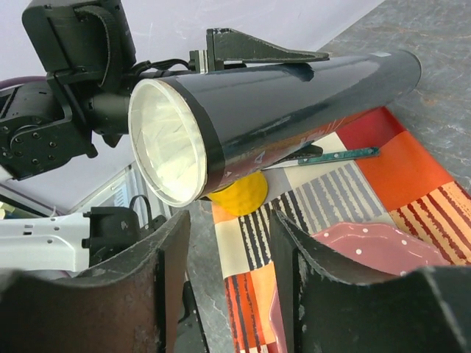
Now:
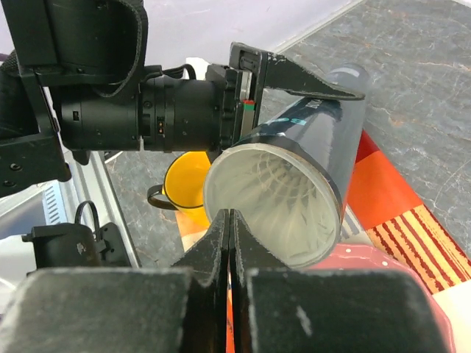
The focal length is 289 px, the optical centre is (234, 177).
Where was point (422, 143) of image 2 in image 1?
[459, 119]
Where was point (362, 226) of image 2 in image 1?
[385, 207]
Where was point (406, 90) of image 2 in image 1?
[443, 68]
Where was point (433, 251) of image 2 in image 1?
[464, 229]
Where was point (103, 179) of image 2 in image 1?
hidden
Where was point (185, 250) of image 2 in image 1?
[216, 236]
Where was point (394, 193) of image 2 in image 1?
[422, 172]
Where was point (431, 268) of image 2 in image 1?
[462, 249]
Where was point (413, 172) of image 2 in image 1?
[446, 150]
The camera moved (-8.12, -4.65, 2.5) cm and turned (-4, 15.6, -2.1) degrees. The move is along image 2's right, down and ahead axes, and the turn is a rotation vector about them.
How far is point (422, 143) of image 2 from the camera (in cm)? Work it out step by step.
Same point in image 1: (459, 119)
Lens distortion: small
With the camera's turn undone = (459, 119) rotated by (4, -15.6, 2.1) degrees = (357, 114)
Shift in x = 357 − 422 = -65 px
Pixels from centre = 357 − 234 = 123 px
Depth = (focal length × move right − pixels from centre × move ahead) ÷ shift = (289 × (-8.12) − 123 × 2.5) ÷ (-65) = (-2346.68 − 307.5) ÷ (-65) = -2654.18 ÷ (-65) = 40.8 cm
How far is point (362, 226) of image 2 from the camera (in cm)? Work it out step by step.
Same point in image 1: (385, 207)
Lens distortion: small
With the camera's turn undone = (385, 207) rotated by (4, -15.6, 2.1) degrees = (294, 188)
Shift in x = 294 − 362 = -68 px
Pixels from centre = 294 − 234 = 60 px
Depth = (focal length × move right − pixels from centre × move ahead) ÷ shift = (289 × (-8.12) − 60 × 2.5) ÷ (-68) = (-2346.68 − 150) ÷ (-68) = -2496.68 ÷ (-68) = 36.7 cm
